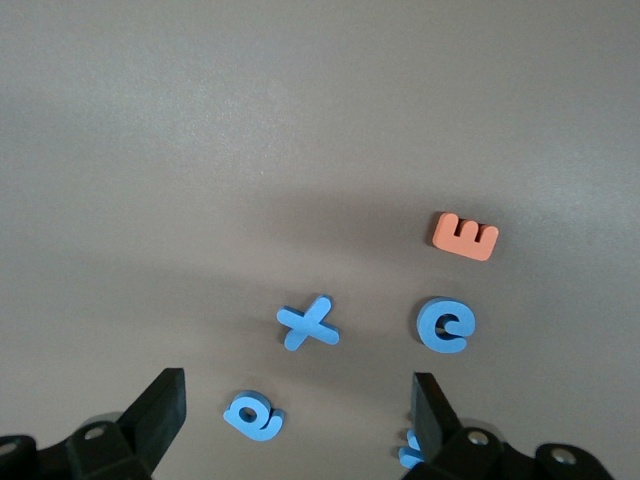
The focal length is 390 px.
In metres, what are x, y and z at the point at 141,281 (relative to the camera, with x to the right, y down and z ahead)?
(-0.106, 0.022, 0.225)

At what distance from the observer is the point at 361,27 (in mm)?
199

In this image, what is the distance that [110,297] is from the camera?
0.743ft

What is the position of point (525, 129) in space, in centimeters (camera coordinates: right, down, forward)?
(10.9, -6.2, 20.8)

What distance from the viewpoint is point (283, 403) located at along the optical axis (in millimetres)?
239

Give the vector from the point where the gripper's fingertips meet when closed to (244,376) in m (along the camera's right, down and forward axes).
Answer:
(-0.038, 0.018, 0.072)

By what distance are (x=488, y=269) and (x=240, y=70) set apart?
0.176 metres

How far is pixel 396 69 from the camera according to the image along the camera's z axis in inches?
7.98

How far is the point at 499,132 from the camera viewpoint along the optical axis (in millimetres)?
208

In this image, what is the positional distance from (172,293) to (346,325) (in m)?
0.104

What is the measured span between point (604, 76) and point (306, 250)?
0.603ft

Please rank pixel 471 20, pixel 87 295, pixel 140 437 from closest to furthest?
pixel 140 437, pixel 471 20, pixel 87 295

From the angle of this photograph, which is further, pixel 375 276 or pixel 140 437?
pixel 375 276

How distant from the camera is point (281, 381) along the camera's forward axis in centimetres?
23.6

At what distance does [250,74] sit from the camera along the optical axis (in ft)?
0.668

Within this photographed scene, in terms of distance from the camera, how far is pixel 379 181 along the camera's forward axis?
214 mm

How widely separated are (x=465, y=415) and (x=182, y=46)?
0.268 meters

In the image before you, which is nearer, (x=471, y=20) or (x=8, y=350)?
(x=471, y=20)

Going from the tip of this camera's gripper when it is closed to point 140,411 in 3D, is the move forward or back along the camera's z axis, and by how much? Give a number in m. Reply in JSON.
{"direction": "back", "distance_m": 0.047}

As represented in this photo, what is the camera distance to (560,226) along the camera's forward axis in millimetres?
218

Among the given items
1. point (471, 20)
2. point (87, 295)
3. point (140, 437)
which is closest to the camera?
point (140, 437)

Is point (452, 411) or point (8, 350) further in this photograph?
point (8, 350)

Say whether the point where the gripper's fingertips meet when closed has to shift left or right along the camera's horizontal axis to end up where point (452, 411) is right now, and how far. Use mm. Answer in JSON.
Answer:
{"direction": "right", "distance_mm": 50}

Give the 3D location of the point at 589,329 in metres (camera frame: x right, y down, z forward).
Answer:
(0.159, 0.051, 0.229)

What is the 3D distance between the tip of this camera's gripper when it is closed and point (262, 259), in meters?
0.083

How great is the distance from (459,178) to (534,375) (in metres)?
0.130

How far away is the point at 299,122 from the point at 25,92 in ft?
0.482
